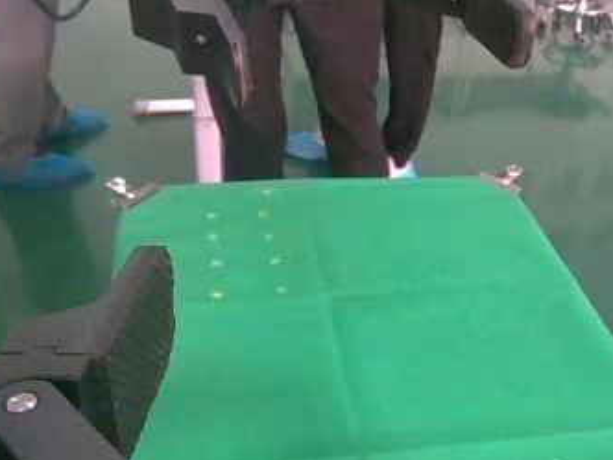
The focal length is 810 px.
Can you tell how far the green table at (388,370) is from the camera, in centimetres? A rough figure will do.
Roughly 88cm
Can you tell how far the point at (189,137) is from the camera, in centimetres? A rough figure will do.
Roughly 240cm
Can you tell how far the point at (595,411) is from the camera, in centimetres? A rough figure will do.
Roughly 81cm
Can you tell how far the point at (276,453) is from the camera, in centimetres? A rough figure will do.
Roughly 78cm
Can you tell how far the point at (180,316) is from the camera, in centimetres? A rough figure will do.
Roughly 96cm
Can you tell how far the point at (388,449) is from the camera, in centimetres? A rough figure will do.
Roughly 78cm
